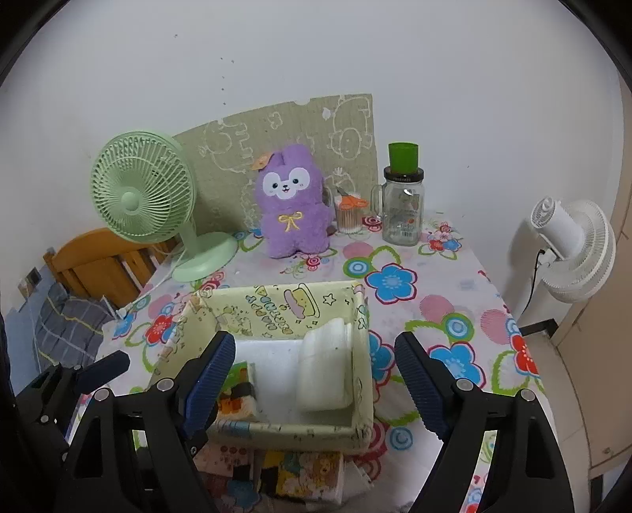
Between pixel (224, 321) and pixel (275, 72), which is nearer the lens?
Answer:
Pixel (224, 321).
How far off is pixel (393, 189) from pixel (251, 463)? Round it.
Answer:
44 centimeters.
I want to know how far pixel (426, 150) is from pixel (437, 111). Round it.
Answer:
10 centimeters.
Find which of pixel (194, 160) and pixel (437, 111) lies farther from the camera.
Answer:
Pixel (194, 160).
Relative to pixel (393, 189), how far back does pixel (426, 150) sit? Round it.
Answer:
6 centimeters.
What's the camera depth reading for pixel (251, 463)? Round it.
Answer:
19 centimeters.
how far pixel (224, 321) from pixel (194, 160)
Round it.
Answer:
41 centimeters.
